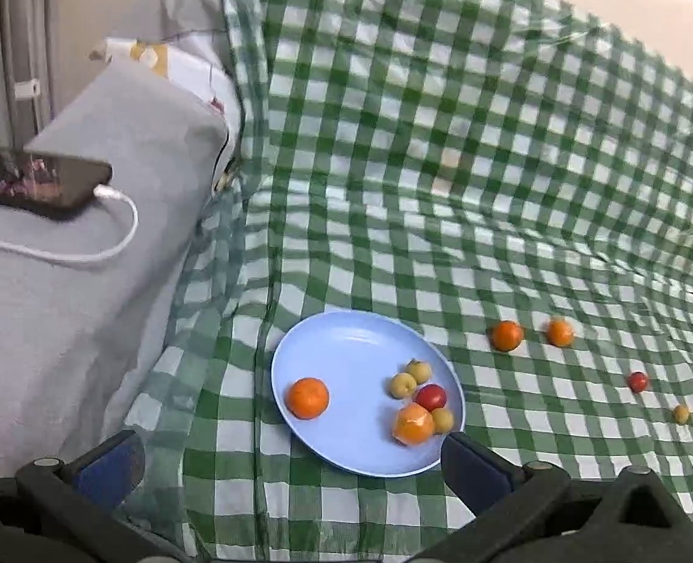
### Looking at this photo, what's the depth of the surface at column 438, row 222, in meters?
0.718 meters, roughly.

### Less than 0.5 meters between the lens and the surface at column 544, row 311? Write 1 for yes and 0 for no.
0

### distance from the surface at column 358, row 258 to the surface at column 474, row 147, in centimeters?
They're about 31.5 centimeters apart.

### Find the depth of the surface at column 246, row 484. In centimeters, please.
The camera is 33.4 centimeters from the surface at column 246, row 484.

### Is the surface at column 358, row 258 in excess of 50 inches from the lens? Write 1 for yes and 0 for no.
0

